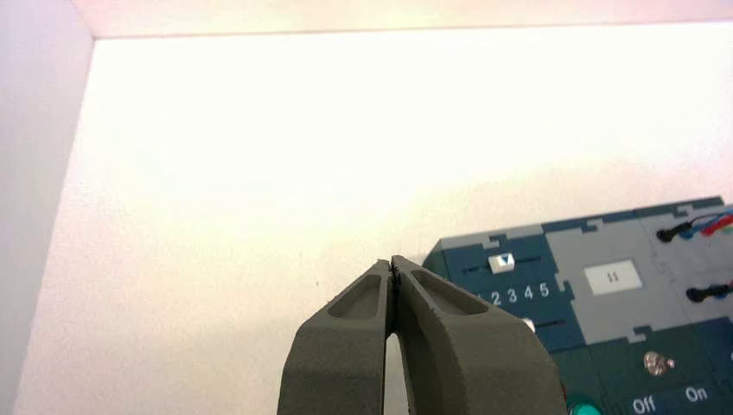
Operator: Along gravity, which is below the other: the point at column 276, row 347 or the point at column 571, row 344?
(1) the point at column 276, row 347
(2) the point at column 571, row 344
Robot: 1
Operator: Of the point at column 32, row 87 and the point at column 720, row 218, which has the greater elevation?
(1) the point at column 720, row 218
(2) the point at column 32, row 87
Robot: 1
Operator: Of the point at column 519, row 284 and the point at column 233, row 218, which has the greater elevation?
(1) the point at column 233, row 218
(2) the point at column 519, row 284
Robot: 2
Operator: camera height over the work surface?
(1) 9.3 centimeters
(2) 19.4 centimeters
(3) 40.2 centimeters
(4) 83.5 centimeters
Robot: 3
